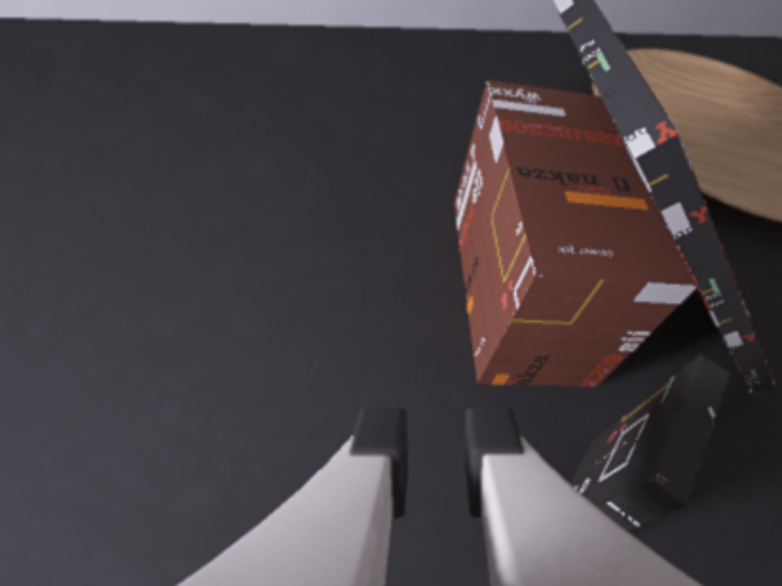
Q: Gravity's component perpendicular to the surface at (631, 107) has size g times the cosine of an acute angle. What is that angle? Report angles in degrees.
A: 48°
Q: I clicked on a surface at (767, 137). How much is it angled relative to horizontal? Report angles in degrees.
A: 1°
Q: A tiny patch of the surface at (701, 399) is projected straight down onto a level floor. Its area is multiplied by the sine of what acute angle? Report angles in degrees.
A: 90°
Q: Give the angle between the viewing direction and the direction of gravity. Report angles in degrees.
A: 38°
